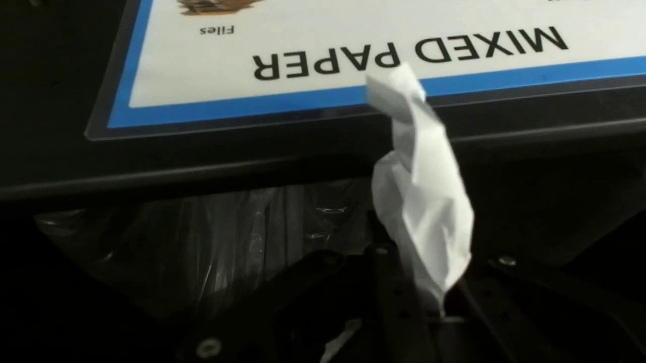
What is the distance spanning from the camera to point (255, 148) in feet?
0.483

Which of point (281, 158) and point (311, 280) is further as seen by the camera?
point (281, 158)

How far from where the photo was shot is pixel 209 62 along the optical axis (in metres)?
0.175

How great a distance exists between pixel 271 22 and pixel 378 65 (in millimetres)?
63

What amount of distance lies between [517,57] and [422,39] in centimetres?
4.4

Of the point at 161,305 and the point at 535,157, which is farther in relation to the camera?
the point at 161,305

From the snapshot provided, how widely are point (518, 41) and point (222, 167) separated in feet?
0.495

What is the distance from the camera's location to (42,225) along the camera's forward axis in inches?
7.98

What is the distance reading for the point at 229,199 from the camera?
0.475 meters

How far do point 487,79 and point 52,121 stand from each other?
0.621ft

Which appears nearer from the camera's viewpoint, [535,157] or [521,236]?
[535,157]

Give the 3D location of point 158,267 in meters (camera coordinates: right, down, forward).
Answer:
(-0.140, 0.071, 0.312)

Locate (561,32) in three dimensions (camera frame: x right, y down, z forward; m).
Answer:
(0.117, -0.075, 0.182)

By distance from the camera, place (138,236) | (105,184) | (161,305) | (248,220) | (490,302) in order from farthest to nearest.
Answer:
(248,220) > (161,305) > (138,236) > (105,184) > (490,302)

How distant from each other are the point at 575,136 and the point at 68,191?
8.02 inches

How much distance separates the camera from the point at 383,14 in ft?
0.635

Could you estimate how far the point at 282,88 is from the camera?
164 millimetres

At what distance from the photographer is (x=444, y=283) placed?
4.43 inches

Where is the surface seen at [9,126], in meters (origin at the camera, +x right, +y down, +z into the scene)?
(-0.133, -0.024, 0.157)

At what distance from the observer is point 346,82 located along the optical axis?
166 mm

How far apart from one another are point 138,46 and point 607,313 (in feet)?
0.695

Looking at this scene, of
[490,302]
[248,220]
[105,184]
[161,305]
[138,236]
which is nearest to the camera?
[490,302]

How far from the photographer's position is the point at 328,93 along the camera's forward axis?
16.2 centimetres
